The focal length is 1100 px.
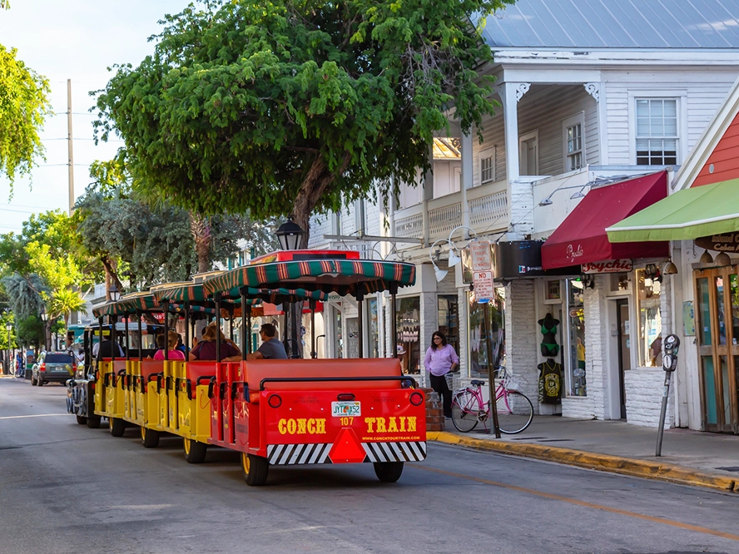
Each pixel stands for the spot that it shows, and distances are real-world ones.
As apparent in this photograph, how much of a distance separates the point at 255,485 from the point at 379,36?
460 inches

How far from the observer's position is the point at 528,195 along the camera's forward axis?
74.5 ft

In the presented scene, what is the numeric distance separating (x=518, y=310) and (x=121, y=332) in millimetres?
8514

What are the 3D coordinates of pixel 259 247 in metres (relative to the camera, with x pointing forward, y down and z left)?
(37.54, -1.01, 3.78)

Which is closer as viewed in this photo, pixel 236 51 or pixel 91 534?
pixel 91 534

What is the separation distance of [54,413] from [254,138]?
12235mm

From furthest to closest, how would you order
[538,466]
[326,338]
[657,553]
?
[326,338] > [538,466] > [657,553]

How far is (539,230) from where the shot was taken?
2233cm

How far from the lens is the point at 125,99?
2224 cm

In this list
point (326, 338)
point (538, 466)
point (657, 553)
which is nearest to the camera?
point (657, 553)

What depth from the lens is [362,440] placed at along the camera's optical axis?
11.8 m

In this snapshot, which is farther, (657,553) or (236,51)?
(236,51)

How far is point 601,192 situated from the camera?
66.4ft

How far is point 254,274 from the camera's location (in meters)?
12.3

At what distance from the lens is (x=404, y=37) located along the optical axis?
69.8ft

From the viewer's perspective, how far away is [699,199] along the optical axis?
16531 mm

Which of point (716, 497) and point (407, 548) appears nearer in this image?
point (407, 548)

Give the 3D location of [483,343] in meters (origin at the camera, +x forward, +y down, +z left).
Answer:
(25.44, 1.55, -2.64)

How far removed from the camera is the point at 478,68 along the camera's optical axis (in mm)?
23530

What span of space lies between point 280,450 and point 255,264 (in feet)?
7.36

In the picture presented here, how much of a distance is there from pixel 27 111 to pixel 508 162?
32.4ft

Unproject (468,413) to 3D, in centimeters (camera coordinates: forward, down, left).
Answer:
(1946, 243, -177)

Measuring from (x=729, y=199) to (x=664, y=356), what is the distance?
260 centimetres
